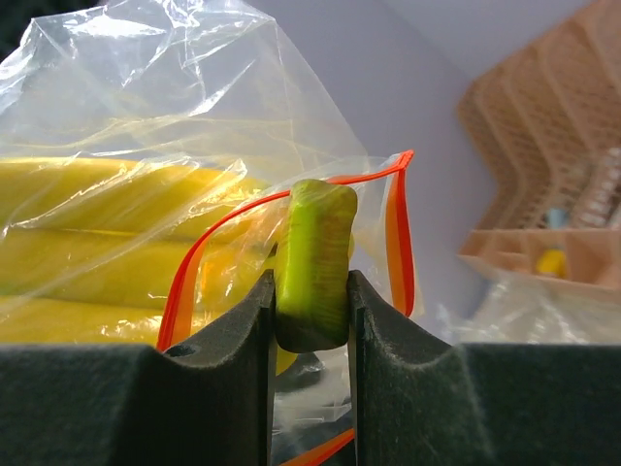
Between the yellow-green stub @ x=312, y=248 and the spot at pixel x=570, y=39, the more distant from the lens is the spot at pixel x=570, y=39.
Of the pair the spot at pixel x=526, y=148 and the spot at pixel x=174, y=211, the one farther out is the spot at pixel x=526, y=148.
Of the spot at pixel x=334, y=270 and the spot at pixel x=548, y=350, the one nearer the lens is the spot at pixel x=548, y=350.
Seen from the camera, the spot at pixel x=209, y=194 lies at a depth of 164 millimetres.
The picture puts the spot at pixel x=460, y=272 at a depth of 805 millimetres.
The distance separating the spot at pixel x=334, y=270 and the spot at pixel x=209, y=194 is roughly 80 millimetres.
